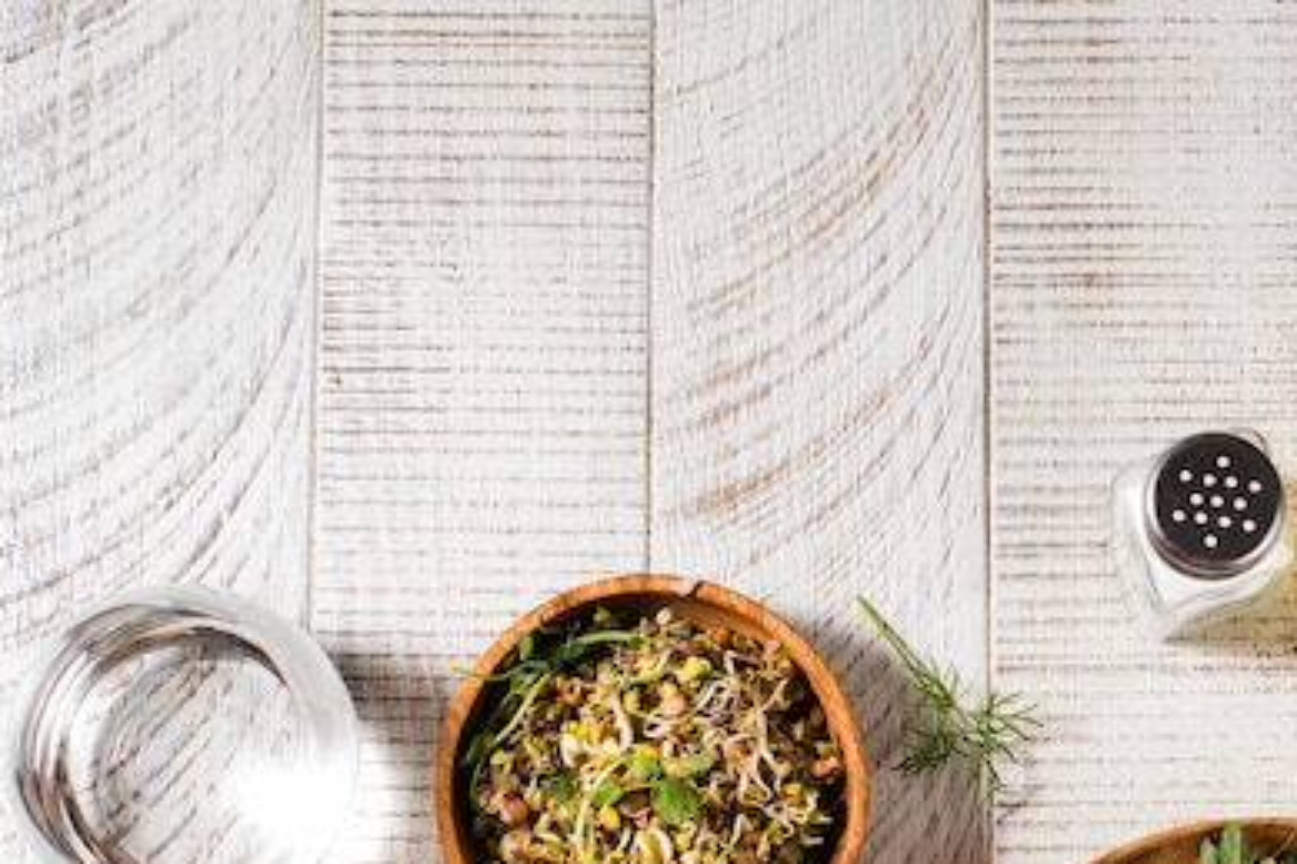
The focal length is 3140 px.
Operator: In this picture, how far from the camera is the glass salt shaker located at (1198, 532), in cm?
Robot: Maybe 76.5 cm.
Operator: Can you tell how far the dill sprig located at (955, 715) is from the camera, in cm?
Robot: Estimated at 81.3 cm.
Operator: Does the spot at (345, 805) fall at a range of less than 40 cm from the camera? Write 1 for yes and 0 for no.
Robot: 0
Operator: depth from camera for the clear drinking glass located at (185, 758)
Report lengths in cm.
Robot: Close to 80.7 cm.
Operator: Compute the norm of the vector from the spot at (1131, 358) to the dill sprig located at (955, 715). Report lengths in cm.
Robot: I get 10.5 cm.
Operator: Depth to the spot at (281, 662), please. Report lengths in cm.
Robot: Around 78.9 cm.
